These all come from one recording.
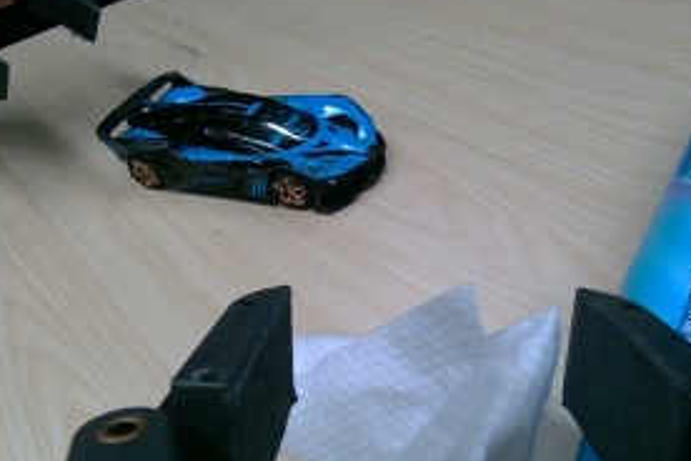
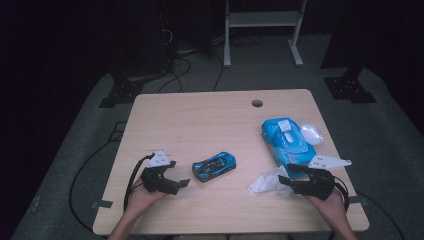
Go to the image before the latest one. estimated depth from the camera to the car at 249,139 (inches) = 11
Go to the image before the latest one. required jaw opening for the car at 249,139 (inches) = 2
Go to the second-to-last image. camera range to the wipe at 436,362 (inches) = 7
